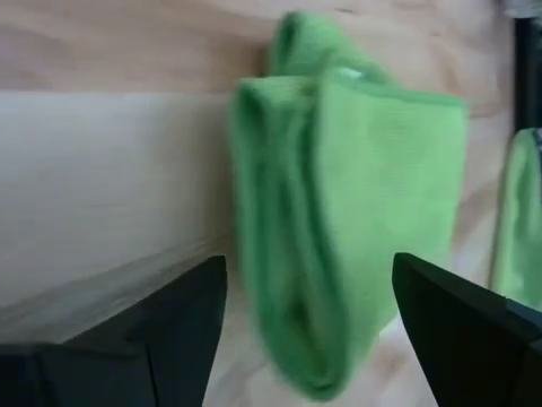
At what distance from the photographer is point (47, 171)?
8.4 centimetres

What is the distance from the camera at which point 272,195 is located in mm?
104

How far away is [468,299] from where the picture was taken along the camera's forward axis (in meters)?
0.073

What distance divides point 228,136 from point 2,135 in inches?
2.55

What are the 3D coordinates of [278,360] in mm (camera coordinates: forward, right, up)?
(107, 2, -46)

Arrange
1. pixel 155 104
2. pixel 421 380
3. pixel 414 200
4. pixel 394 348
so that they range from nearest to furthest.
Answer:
1. pixel 155 104
2. pixel 414 200
3. pixel 394 348
4. pixel 421 380

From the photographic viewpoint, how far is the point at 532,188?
1.586 ft

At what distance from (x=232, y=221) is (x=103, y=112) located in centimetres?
5.4

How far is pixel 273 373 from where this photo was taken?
0.146m

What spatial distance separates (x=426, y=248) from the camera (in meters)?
0.165

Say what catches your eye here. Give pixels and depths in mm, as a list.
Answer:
- towel (350,215): 116 mm

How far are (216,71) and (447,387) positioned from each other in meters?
0.109

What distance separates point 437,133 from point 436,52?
0.499 ft

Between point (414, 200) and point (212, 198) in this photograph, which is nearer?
point (212, 198)

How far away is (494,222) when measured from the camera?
1.520 feet

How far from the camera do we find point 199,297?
0.079 metres

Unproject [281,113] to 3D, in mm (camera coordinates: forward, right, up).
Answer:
(101, 3, 25)

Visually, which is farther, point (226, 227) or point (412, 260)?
point (226, 227)
